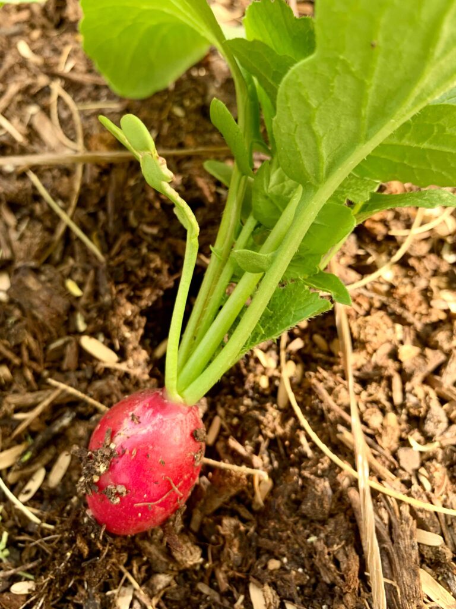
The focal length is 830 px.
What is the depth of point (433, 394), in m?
0.21
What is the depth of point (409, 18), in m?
0.14
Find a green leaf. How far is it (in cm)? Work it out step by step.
Location: (285, 312)
Opposite edges: (239, 354), (313, 292)
Size in the image = sqrt((313 - 239)^2 + (354 - 292)^2) = 97 px
Physical size ≈ 2.1 cm
Depth = focal length * physical size / size in the image = 830 * 2.1 / 97 = 18.0 cm
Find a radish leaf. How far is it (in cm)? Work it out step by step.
Location: (230, 134)
Opposite edges: (213, 99), (251, 175)
Size in the image = sqrt((251 - 213)^2 + (175 - 99)^2) = 85 px
Physical size ≈ 1.8 cm
Depth = focal length * physical size / size in the image = 830 * 1.8 / 85 = 17.6 cm
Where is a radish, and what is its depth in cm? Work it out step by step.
Location: (143, 461)
Opposite edges: (111, 532), (170, 401)
Size in the image = sqrt((170 - 111)^2 + (532 - 401)^2) = 144 px
Physical size ≈ 3.2 cm
Depth = focal length * physical size / size in the image = 830 * 3.2 / 144 = 18.4 cm
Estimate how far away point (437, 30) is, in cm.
14.0
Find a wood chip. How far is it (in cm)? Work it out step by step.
Location: (98, 349)
Opposite edges: (80, 338), (117, 361)
Size in the image = sqrt((117 - 80)^2 + (361 - 338)^2) = 44 px
Physical size ≈ 1.1 cm
Depth = focal length * physical size / size in the image = 830 * 1.1 / 44 = 20.8 cm
